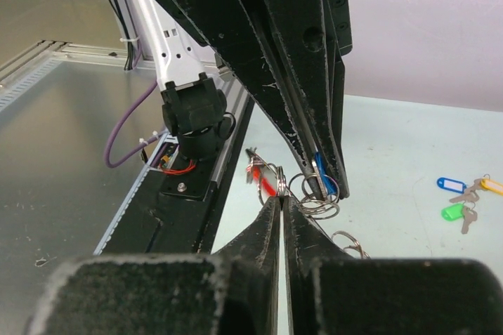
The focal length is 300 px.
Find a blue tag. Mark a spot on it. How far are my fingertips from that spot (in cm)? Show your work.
Where the fingertips would meet: at (282, 202), depth ≈ 14.9 cm
Blue tag: at (449, 184), depth ≈ 51.8 cm
Ahead = object depth - fingertip depth = 51.8 - 14.9 = 36.9 cm
Right of the fingertips ≈ 28.6 cm
Down from the fingertips ≈ 1.2 cm
Total distance = sqrt(ahead^2 + right^2 + down^2) = sqrt(36.9^2 + 28.6^2 + 1.2^2) = 46.7 cm
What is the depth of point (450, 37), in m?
0.637
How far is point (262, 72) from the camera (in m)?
0.122
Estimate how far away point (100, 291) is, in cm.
3.2
